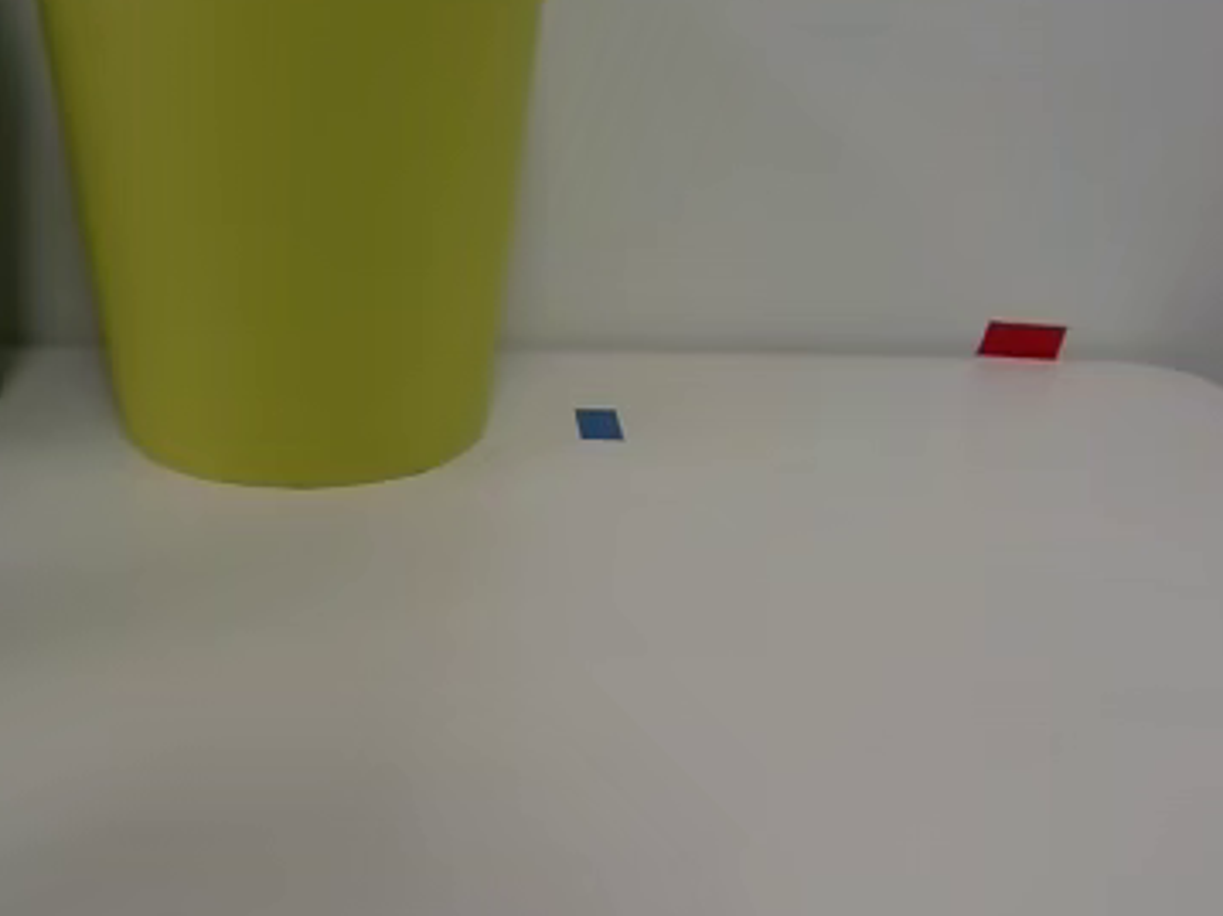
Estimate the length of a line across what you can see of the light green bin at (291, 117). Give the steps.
Physical size ≈ 16.8 cm
Edges: (67, 129), (518, 161)
Size in pixels = sqrt((518 - 67)^2 + (161 - 129)^2) = 452 px
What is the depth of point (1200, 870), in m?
0.344
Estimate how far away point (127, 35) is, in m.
0.440
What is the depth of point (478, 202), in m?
0.505
